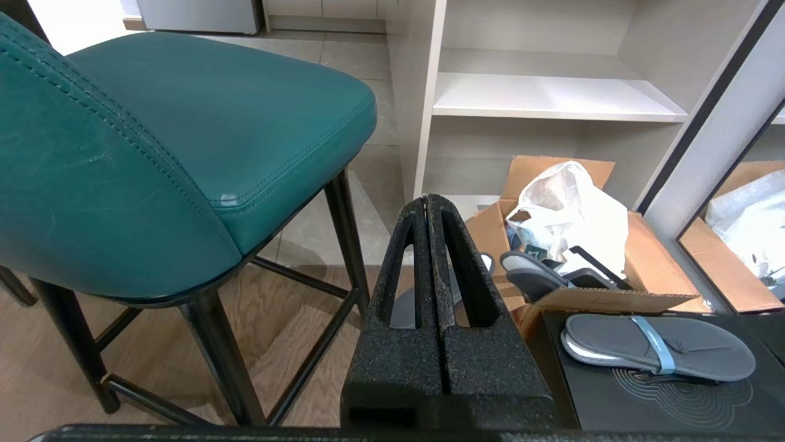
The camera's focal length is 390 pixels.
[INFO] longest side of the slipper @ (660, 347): 29.2cm
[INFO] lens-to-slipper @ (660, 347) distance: 60.4cm
